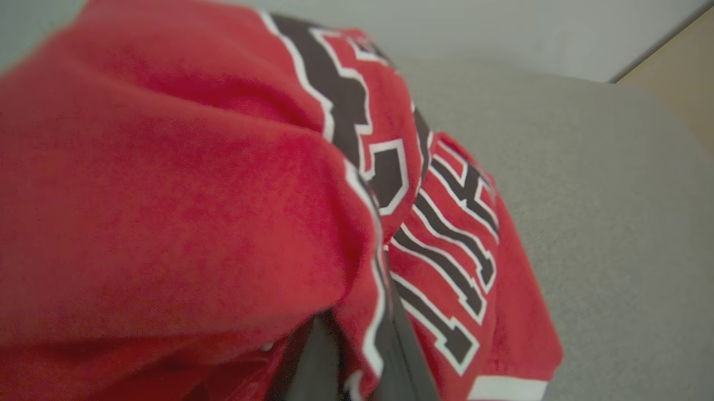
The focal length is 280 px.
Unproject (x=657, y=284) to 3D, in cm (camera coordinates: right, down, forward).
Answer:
(21.0, 4.3, 17.7)

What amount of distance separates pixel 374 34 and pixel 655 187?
0.434m

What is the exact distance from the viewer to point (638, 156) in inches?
9.36

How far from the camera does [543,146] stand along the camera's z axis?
223 millimetres

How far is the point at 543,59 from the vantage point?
0.540 metres

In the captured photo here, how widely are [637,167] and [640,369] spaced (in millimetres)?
175

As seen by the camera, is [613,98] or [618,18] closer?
[613,98]

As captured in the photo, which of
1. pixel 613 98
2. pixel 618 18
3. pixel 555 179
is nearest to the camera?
pixel 555 179

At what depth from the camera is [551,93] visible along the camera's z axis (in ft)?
0.852

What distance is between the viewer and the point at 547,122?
0.779 feet

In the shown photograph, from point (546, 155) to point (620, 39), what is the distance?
0.565 metres

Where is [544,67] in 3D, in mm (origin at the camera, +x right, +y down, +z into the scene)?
(400, -329, 554)

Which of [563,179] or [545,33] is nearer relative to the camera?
[563,179]

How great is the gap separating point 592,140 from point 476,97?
11.4 cm

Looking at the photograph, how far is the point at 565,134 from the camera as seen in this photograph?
0.234 meters

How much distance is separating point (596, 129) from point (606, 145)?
0.065ft

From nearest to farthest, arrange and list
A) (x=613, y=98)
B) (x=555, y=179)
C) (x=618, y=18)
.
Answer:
1. (x=555, y=179)
2. (x=613, y=98)
3. (x=618, y=18)

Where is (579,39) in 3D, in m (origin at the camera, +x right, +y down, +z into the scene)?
(0.440, -0.359, 0.503)

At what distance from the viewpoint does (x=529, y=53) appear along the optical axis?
52.6cm

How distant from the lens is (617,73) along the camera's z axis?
585 mm

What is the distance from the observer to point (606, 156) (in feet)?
0.756

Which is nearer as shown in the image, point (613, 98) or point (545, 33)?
point (613, 98)

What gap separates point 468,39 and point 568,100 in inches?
12.61
